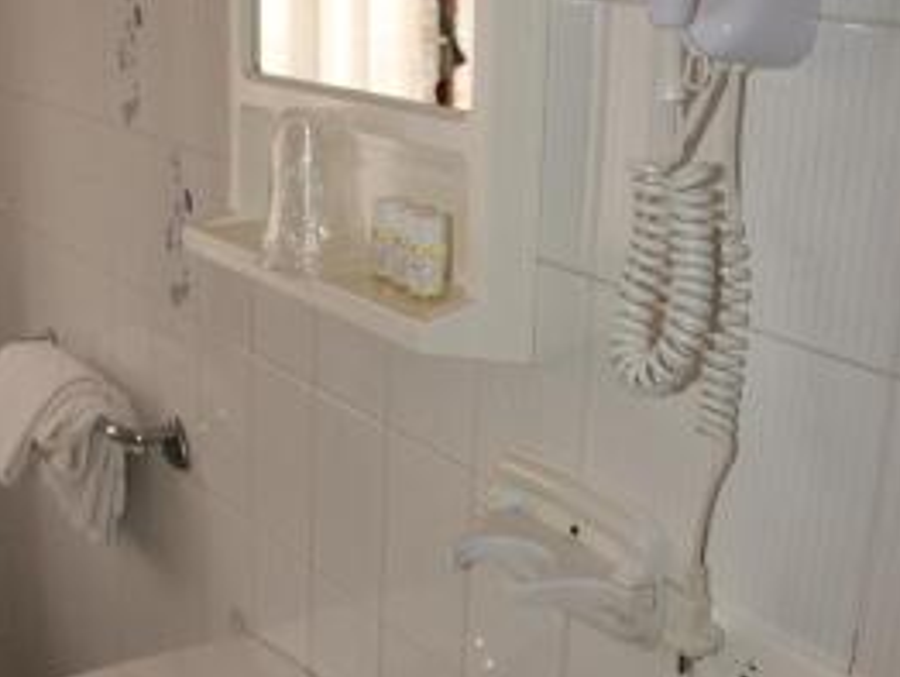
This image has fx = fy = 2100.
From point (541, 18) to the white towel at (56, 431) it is 0.78 m.
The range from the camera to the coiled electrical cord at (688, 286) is 1.12 m.
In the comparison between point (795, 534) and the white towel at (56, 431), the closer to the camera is point (795, 534).
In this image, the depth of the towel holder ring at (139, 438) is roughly 1.80 m.
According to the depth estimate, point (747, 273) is 1.11 m from the camera.
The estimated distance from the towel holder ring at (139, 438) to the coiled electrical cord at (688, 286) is 0.77 m.
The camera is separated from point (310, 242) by 1.41 m.
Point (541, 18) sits 1.23 m from the camera.
